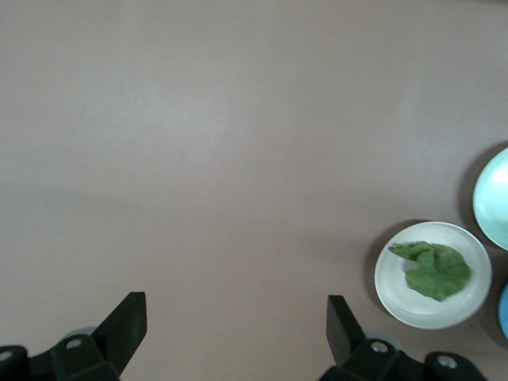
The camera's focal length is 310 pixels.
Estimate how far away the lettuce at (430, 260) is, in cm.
56.5
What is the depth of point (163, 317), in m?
0.620
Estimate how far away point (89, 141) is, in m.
0.585
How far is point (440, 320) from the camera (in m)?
0.564
